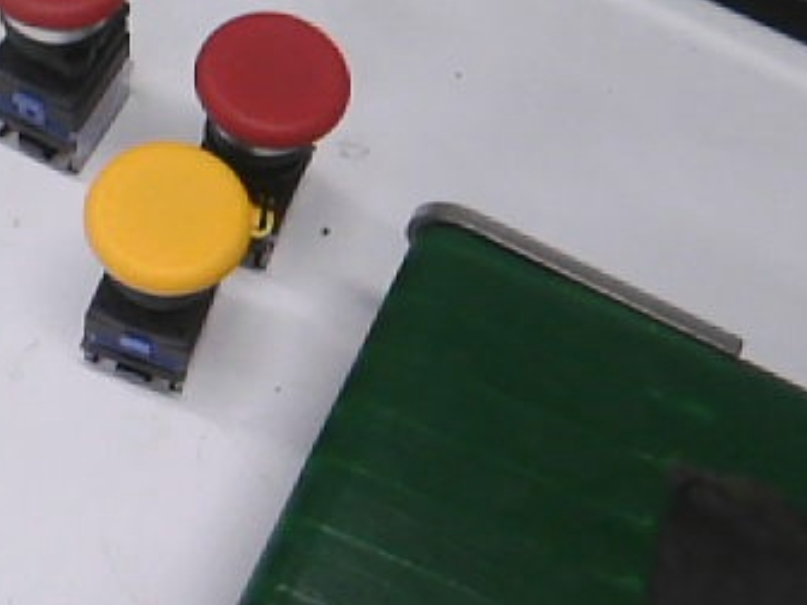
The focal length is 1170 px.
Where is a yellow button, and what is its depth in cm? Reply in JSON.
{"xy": [169, 212], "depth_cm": 26.5}
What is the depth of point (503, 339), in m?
0.273
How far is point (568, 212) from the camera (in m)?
0.368
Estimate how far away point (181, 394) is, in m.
0.328
